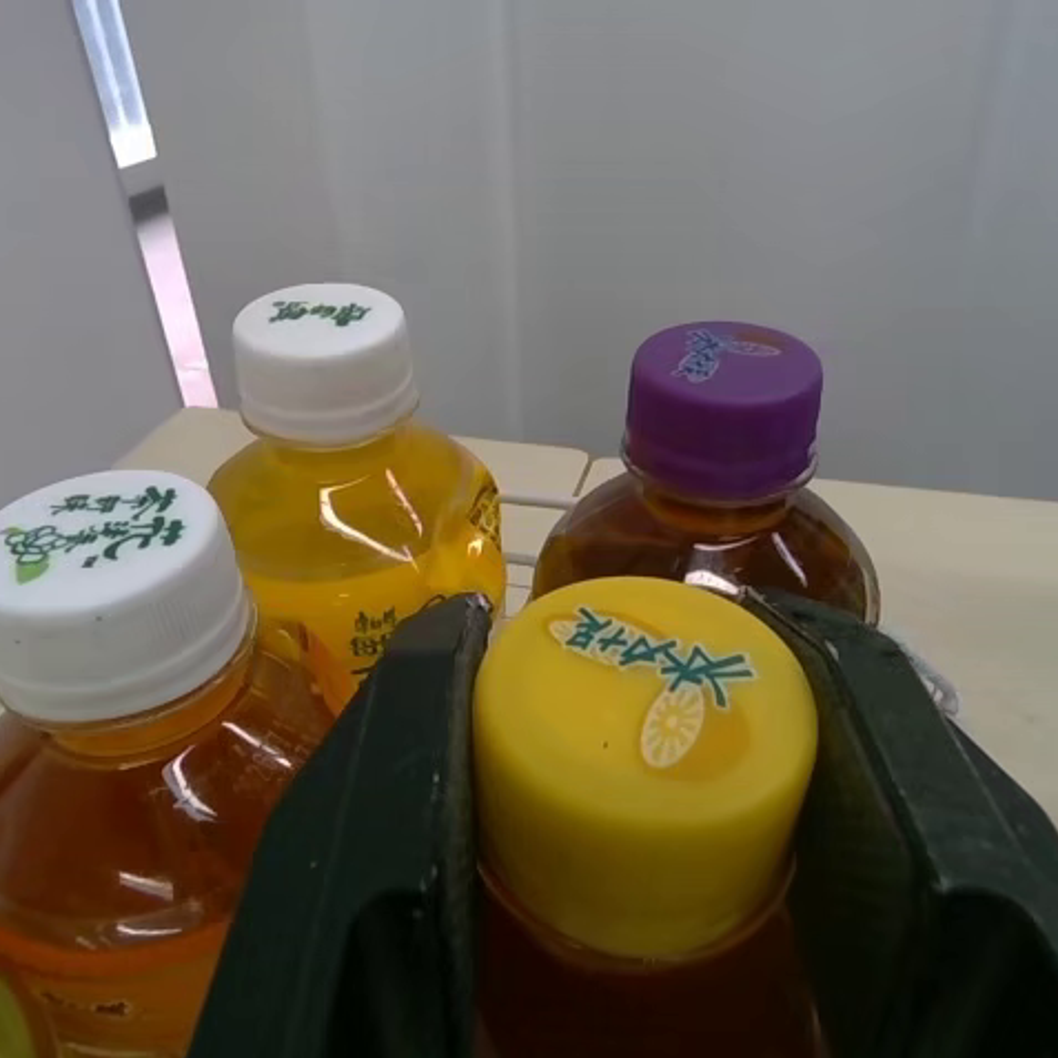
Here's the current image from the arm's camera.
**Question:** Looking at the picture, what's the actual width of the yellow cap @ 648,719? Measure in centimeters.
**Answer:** About 2.7 cm

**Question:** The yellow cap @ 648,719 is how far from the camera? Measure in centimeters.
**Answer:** About 7.1 cm

